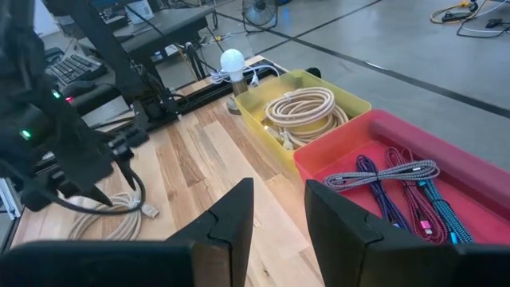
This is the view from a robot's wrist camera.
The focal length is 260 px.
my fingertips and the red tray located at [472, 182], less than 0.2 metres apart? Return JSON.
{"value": false}
